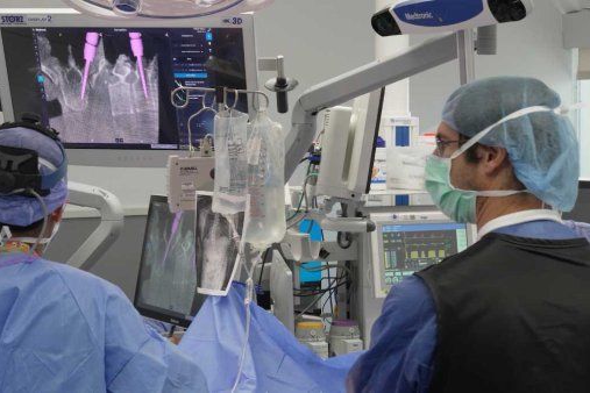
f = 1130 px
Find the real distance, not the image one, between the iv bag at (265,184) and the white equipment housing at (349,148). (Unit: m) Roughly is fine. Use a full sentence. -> A straight line from the iv bag at (265,184) to the white equipment housing at (349,148) would be 0.6 m long.
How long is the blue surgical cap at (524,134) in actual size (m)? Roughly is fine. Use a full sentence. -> The physical length of the blue surgical cap at (524,134) comes to roughly 0.3 m.
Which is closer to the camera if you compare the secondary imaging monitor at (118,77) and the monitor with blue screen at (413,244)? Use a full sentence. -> Depth-wise, of the secondary imaging monitor at (118,77) and the monitor with blue screen at (413,244), the nearer is the secondary imaging monitor.
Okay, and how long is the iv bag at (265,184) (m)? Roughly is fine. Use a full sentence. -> From one end to the other, the iv bag at (265,184) is roughly 0.3 m.
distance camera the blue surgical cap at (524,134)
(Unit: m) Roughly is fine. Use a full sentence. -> The depth of the blue surgical cap at (524,134) is 2.3 m.
